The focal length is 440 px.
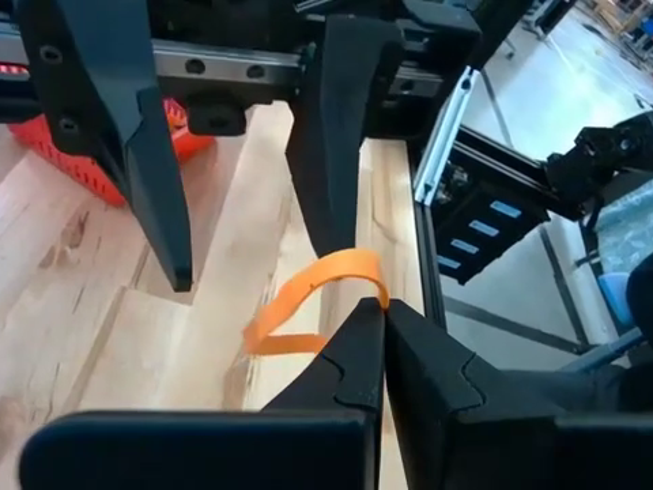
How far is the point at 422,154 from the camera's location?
53.0cm

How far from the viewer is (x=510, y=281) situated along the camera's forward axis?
1987 mm

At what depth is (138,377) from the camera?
24.4cm

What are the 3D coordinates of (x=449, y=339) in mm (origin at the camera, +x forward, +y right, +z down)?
(81, 23, 18)

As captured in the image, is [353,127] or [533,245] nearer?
[353,127]

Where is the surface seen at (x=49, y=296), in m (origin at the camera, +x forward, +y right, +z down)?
(0.251, -0.156, 0.029)

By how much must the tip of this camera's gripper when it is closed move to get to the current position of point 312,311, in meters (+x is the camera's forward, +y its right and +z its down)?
(0.215, -0.023, 0.028)

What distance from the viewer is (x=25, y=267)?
0.255 meters

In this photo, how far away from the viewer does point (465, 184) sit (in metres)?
0.589

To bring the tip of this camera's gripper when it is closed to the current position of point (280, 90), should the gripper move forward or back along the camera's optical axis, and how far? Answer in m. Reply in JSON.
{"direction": "forward", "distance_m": 0.060}

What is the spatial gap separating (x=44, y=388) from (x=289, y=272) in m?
0.168

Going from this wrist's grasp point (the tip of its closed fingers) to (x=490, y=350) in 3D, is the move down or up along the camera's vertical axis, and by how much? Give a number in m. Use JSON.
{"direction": "down", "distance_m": 0.380}

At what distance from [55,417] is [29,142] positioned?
186 millimetres

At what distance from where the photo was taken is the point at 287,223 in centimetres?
36.7

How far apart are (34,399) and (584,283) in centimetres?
255.4

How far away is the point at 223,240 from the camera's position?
0.328m

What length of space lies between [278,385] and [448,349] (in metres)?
0.217

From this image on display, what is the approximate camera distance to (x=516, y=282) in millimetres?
2002

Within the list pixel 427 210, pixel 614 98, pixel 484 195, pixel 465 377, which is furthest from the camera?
pixel 614 98

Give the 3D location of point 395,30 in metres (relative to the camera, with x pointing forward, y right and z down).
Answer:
(0.141, 0.022, -0.069)

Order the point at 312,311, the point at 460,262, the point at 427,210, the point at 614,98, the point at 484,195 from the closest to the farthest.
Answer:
the point at 312,311 < the point at 427,210 < the point at 484,195 < the point at 460,262 < the point at 614,98

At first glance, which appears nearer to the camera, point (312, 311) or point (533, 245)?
point (312, 311)

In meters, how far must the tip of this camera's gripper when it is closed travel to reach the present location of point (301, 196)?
0.056

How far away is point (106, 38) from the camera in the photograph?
4.45 inches

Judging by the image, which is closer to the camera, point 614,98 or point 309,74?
point 309,74

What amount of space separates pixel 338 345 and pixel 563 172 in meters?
0.610

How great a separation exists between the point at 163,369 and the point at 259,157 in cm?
21.5
